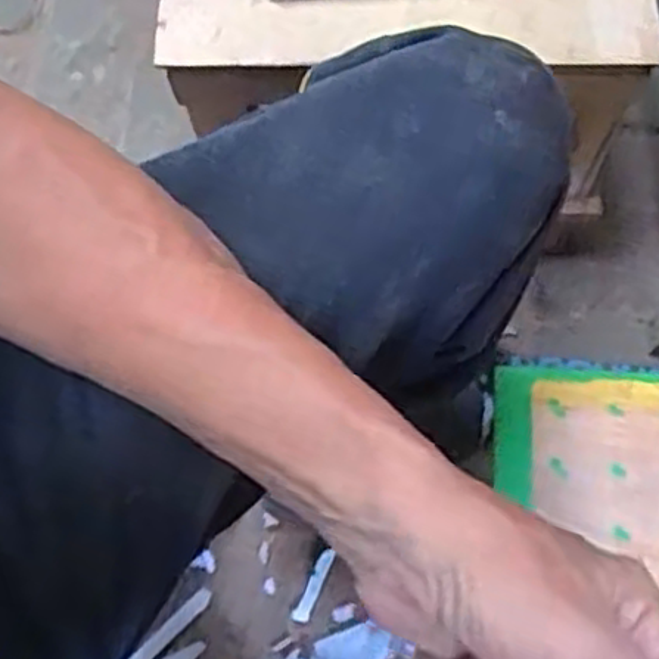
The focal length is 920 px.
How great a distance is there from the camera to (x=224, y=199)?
38.1 cm

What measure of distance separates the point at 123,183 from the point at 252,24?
0.289 metres

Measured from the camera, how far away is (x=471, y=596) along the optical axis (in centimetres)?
30.8

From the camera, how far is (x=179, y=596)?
853 mm

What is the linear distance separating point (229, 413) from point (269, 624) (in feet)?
1.829

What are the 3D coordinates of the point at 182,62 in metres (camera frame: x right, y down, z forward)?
(-0.097, -0.177, 0.599)

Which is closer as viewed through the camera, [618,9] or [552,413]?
[618,9]

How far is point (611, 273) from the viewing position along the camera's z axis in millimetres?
900

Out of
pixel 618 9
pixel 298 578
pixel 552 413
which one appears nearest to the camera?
pixel 618 9

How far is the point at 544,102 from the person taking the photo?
36.1 centimetres

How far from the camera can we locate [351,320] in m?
0.389

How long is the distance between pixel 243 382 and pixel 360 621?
55.4 centimetres

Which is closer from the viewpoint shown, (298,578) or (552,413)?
(552,413)

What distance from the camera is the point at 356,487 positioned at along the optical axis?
0.325 meters

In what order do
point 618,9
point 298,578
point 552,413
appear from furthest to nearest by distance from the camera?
point 298,578 > point 552,413 > point 618,9

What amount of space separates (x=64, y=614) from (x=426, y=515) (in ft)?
0.627

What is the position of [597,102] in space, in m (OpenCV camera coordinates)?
(0.185, -0.156, 0.609)

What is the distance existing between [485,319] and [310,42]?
0.851ft

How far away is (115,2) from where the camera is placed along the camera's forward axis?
106.6 centimetres

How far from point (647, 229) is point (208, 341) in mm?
675

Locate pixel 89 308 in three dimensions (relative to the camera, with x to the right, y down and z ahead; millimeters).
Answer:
(-84, -9, 339)

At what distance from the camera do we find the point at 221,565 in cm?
87.1
